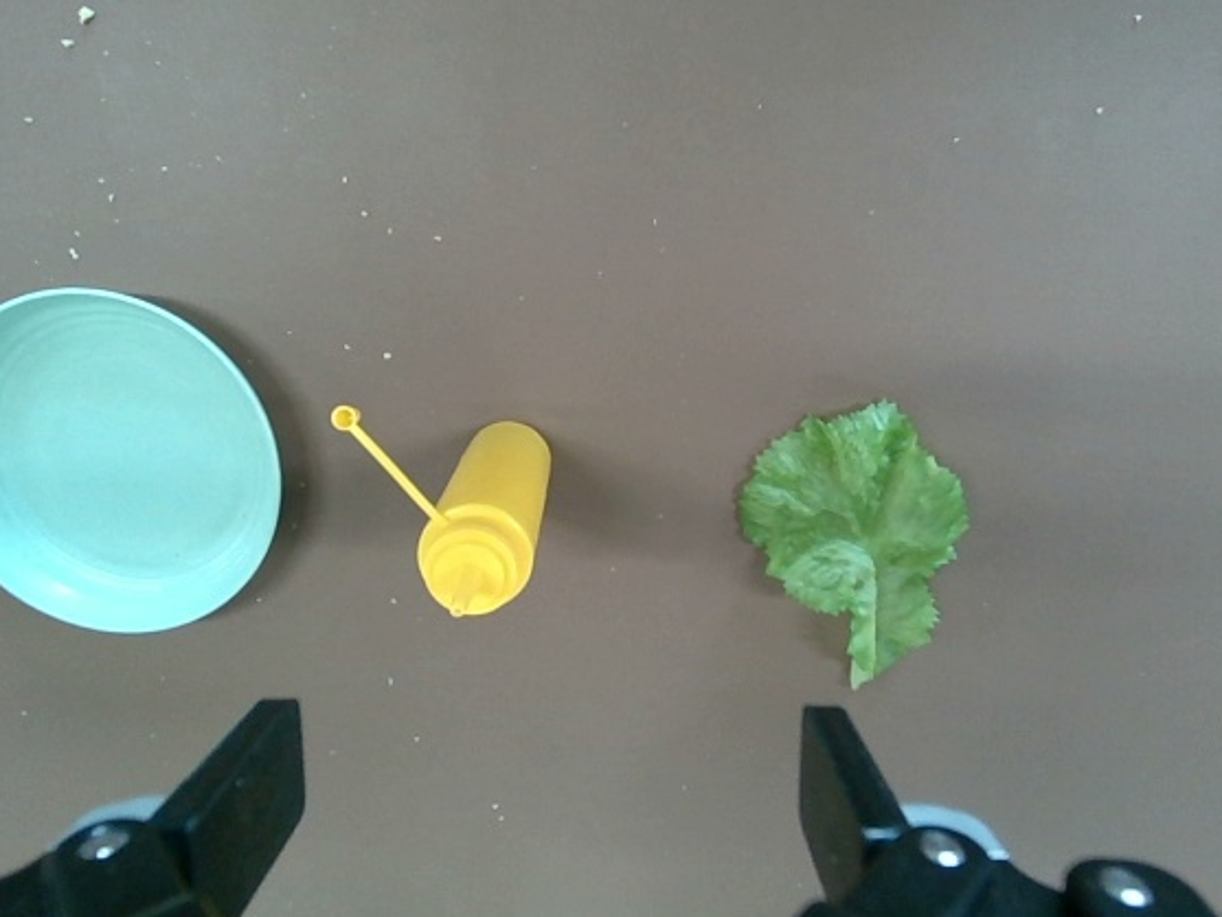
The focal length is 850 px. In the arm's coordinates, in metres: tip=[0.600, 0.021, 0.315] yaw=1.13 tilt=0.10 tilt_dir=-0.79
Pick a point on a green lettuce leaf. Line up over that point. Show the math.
Green lettuce leaf: at (852, 510)
Spot straight below the gripper: (609, 402)
Error right in the picture ≈ 0.135 m
Error up in the picture ≈ -0.059 m
Picture right, in the arm's axes = (cos(yaw), sin(yaw)) = (cos(1.13), sin(1.13)) = (0.427, 0.904)
Picture up, in the arm's axes = (-sin(yaw), cos(yaw)) = (-0.904, 0.427)
Move = error right × picture right + error up × picture up = 0.135 × (0.427, 0.904) + (-0.059) × (-0.904, 0.427) = (0.111, 0.097) m
New position = tip + move = (0.600, 0.021) + (0.111, 0.097) = (0.711, 0.118) m
Length of the move = √(0.111² + 0.097²) = 0.147 m
Lined up already (within 0.02 m)? 0.147 ≥ 0.02, so no
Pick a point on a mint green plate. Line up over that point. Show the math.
Mint green plate: at (99, 450)
Spot straight below the gripper: (609, 402)
Error right in the picture ≈ -0.294 m
Error up in the picture ≈ -0.025 m
Picture right, in the arm's axes = (cos(yaw), sin(yaw)) = (cos(1.13), sin(1.13)) = (0.427, 0.904)
Picture up, in the arm's axes = (-sin(yaw), cos(yaw)) = (-0.904, 0.427)
Move = error right × picture right + error up × picture up = -0.294 × (0.427, 0.904) + (-0.025) × (-0.904, 0.427) = (-0.103, -0.276) m
New position = tip + move = (0.600, 0.021) + (-0.103, -0.276) = (0.497, -0.255) m
Length of the move = √((-0.103)² + (-0.276)²) = 0.295 m
Lined up already (within 0.02 m)? 0.295 ≥ 0.02, so no
